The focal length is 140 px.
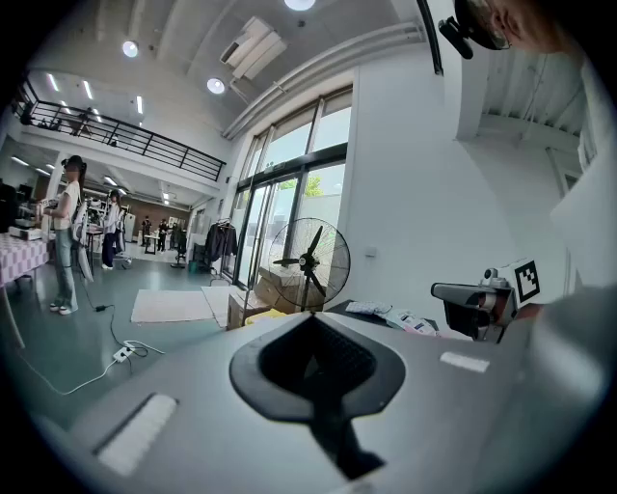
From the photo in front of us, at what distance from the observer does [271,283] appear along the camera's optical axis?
162.0 centimetres

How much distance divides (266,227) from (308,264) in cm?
164.2

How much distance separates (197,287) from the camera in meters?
2.20

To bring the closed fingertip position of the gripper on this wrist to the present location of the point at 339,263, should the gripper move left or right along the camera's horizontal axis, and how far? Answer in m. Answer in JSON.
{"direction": "right", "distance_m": 0.216}

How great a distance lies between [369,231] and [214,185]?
4235 mm

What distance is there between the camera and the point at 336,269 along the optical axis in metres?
1.12

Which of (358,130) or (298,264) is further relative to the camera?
(358,130)

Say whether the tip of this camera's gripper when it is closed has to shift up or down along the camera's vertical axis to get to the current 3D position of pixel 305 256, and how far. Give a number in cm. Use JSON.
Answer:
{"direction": "down", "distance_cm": 6.3}

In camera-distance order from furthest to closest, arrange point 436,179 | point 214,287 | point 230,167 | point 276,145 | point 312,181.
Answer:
point 230,167 > point 276,145 > point 214,287 > point 312,181 > point 436,179

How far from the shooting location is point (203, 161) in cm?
319.8

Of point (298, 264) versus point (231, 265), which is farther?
point (231, 265)

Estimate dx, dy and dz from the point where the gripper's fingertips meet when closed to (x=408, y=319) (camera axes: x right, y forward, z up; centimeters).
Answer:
(43.4, 43.3, -30.0)

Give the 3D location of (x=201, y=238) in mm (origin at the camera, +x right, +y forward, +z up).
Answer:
(-2862, 3243, 93)

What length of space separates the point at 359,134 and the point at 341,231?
1140mm

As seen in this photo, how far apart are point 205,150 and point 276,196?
2951 millimetres

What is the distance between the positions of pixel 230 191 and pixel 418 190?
3815 millimetres

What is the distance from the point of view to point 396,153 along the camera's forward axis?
1.13 meters

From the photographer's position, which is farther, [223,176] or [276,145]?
[223,176]

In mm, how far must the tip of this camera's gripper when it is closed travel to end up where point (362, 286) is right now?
1229

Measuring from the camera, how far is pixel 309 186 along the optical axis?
212.5 centimetres

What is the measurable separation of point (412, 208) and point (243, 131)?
468.1 centimetres

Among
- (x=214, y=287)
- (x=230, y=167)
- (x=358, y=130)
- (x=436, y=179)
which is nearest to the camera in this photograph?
(x=436, y=179)

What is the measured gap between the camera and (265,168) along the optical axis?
105.95 inches

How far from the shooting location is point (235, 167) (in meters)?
3.27

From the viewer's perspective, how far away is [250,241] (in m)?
2.80

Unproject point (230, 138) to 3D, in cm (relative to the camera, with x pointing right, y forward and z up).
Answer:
(-247.6, 357.0, 320.9)

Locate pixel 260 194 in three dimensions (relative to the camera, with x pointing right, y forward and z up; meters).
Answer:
(-1.041, 2.826, 0.992)
